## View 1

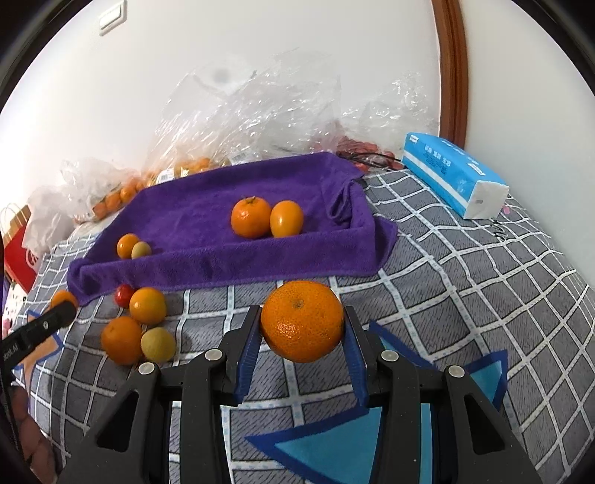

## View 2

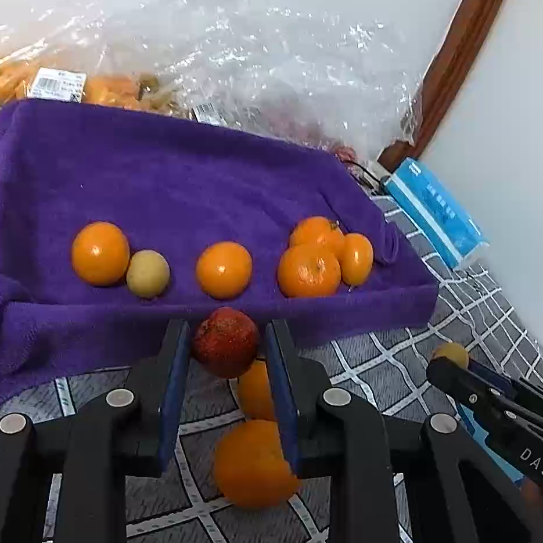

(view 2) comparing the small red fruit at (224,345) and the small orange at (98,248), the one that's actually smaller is the small red fruit.
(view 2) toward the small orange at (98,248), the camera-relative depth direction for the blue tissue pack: closer
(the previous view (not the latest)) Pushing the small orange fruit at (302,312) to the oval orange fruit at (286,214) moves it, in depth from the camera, farther
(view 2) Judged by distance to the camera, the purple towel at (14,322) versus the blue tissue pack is closer.
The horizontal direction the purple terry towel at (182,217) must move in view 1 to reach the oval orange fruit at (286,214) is right.
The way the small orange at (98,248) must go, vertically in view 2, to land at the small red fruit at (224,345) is down.
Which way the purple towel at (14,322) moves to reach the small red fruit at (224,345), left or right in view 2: right.
